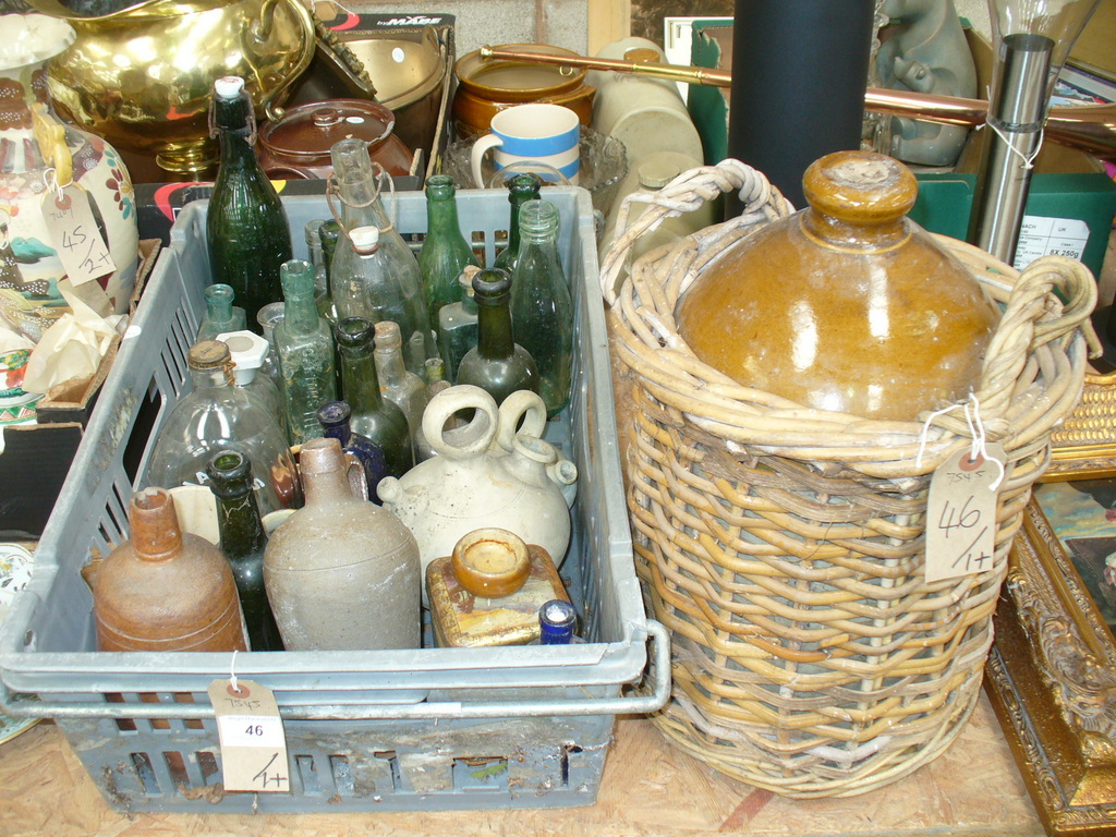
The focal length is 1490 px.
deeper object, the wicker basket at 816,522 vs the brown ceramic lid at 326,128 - The brown ceramic lid.
